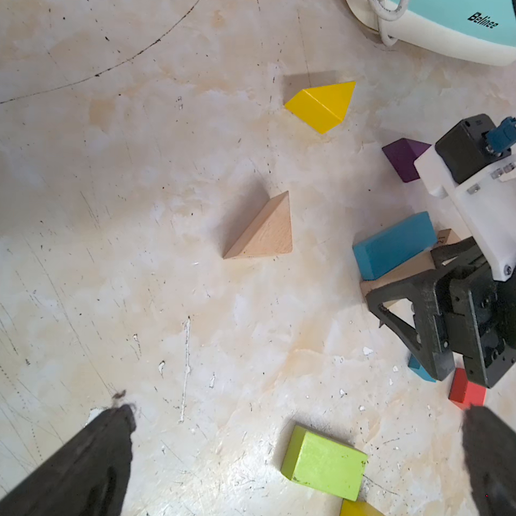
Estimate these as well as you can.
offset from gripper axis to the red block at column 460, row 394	right 16.1 cm, then down 19.8 cm
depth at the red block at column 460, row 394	33.9 cm
